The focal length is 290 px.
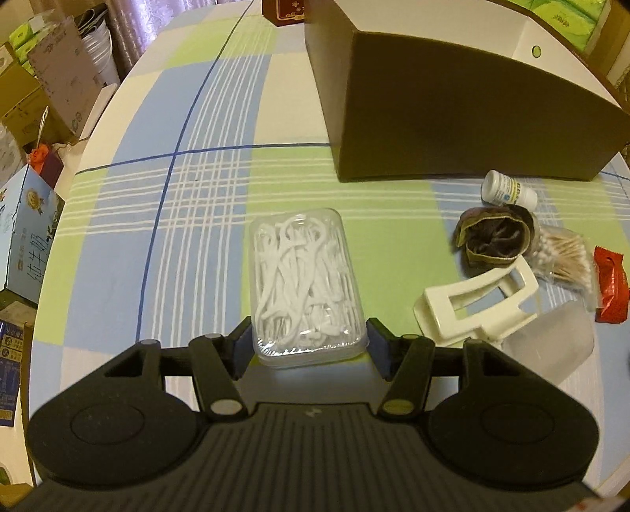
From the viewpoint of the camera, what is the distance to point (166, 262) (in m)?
0.189

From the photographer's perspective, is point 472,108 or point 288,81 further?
point 288,81

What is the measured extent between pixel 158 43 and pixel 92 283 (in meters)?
0.412

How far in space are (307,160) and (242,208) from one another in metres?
0.067

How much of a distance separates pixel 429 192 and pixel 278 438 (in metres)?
0.216

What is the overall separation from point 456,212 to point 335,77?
0.138 meters

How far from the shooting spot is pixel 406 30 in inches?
11.84

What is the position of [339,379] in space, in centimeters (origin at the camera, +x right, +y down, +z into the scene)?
(1.4, 7.4, 15.8)

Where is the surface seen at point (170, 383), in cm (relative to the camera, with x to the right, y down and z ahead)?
(-8.9, 8.1, 15.1)

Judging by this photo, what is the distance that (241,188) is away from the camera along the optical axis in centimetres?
21.7

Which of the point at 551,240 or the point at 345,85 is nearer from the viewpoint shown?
the point at 345,85

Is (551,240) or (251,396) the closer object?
(251,396)

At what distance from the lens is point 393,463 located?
0.140ft

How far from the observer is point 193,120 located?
25.1cm

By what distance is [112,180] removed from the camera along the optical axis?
8.69 inches

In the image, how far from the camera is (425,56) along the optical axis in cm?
12.1

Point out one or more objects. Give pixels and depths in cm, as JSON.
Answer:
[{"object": "floss-pick box", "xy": [305, 284], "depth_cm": 14.3}, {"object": "brown box", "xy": [453, 114], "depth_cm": 16.0}]

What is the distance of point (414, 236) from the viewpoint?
202 mm
